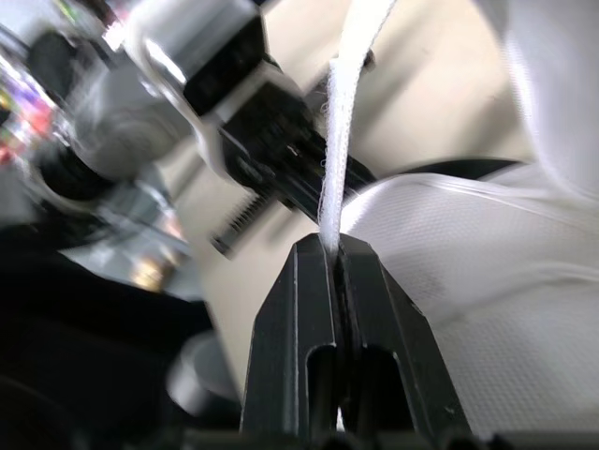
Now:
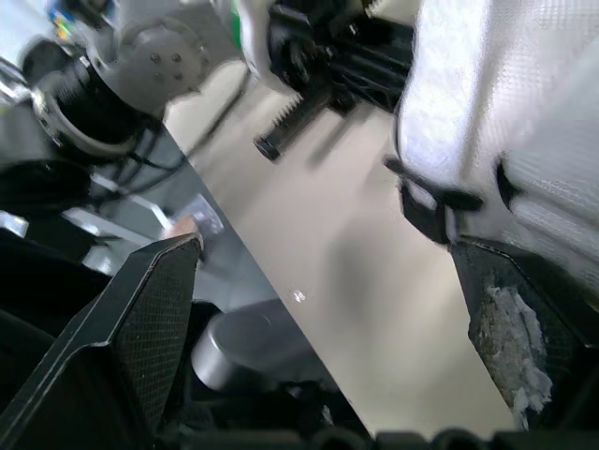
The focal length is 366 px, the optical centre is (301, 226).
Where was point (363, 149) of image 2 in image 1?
hidden
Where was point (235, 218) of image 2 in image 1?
[202, 281]
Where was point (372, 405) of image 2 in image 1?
out of view
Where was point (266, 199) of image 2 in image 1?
[229, 269]
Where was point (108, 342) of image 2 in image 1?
on the gripper
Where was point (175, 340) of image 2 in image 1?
on the gripper
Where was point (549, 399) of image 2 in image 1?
on the gripper
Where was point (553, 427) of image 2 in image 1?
on the gripper
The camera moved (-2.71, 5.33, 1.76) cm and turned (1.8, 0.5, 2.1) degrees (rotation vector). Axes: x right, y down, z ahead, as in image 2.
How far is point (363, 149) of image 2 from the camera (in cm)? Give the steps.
In image 1: hidden, so can't triangulate
Depth by eye ≈ 18.2 cm
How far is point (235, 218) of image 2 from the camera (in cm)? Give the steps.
In image 1: (202, 281)
Lens distortion: small
Corrected for the turn = (202, 281) rotated by (-1.8, -0.5, -2.1) degrees = (200, 297)
Parallax in y = 297 - 218 = 79 px
Pixels from centre = 297 - 226 = 71 px
Depth = (focal length * move down - pixels from centre * move ahead) / parallax = (366 * 5.33 - 71 * 1.76) / 79 = (1950.78 - 124.96) / 79 = 1825.82 / 79 = 23.1 cm
